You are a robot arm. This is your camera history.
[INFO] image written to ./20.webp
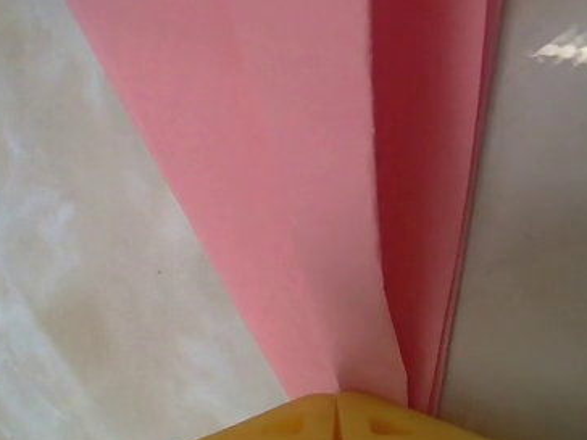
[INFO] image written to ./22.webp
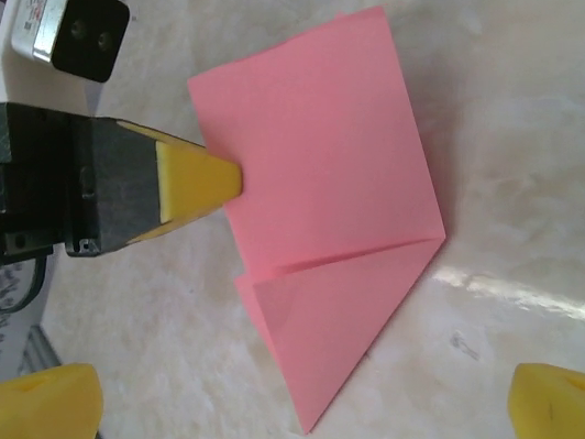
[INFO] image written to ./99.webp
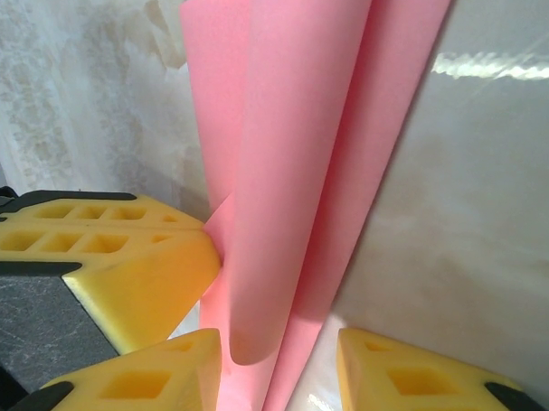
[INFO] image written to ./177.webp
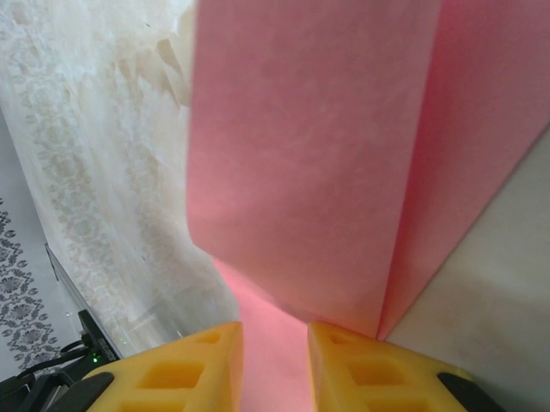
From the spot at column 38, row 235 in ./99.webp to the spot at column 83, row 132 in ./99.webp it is 0.113 m.
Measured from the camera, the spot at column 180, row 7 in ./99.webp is 0.100 m away.
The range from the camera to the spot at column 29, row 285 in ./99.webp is 0.081 m.
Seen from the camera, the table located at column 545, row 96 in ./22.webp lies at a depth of 0.171 m.
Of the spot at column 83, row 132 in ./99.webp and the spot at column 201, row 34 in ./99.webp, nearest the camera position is the spot at column 201, row 34 in ./99.webp.
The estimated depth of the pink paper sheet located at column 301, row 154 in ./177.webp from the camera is 0.075 m.
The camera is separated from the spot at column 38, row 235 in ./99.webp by 0.100 m.
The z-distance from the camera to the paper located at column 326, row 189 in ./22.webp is 0.189 m.
